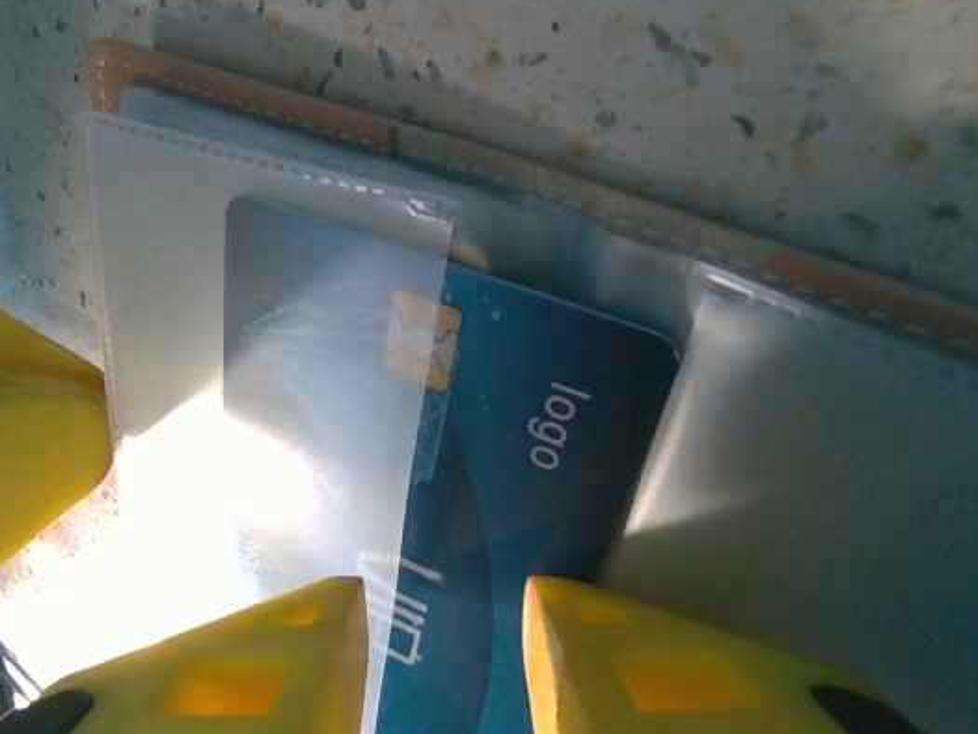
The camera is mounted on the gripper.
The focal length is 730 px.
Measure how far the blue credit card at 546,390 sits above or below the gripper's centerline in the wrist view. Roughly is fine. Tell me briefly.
3 centimeters up relative to the gripper axis.
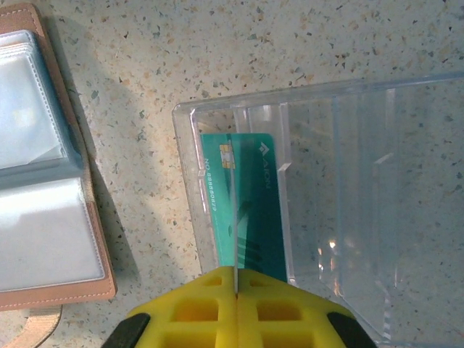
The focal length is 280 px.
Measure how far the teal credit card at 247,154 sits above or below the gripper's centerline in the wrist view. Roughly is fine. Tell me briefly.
3 centimeters up relative to the gripper axis.
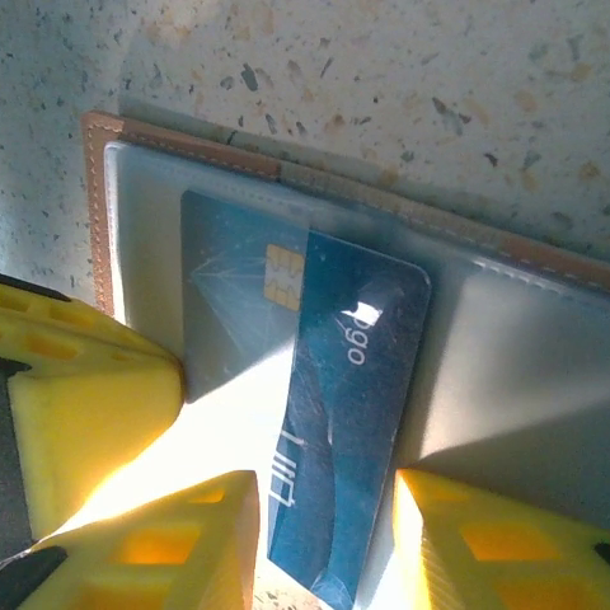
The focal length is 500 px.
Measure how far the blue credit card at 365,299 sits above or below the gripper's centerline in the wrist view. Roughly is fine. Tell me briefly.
4 centimeters up relative to the gripper axis.
